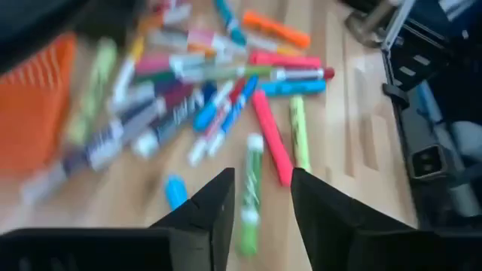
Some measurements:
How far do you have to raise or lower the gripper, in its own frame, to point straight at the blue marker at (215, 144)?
down by 0.037 meters
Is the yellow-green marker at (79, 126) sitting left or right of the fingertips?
left
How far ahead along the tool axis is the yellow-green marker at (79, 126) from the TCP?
0.115 meters
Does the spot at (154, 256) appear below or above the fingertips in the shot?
below
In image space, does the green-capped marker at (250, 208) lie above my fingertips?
no
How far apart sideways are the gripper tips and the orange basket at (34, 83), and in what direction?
left by 0.200 meters
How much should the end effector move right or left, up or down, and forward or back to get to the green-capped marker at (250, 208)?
left by 0.003 meters, down by 0.083 meters, forward by 0.094 meters
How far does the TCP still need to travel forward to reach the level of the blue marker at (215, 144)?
0.140 meters
